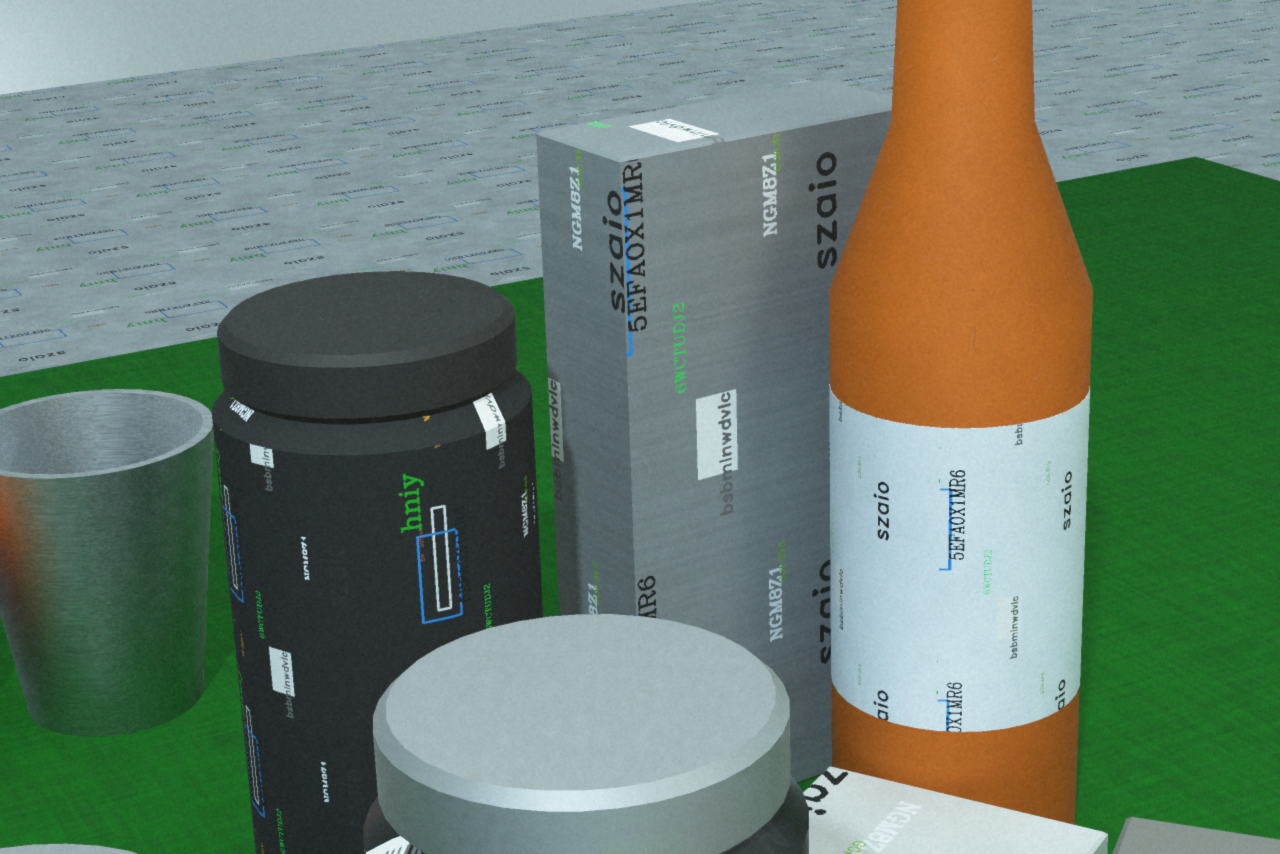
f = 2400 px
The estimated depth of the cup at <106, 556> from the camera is 631 mm.
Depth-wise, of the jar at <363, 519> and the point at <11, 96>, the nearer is the jar at <363, 519>.
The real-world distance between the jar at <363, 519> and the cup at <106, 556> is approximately 160 mm.
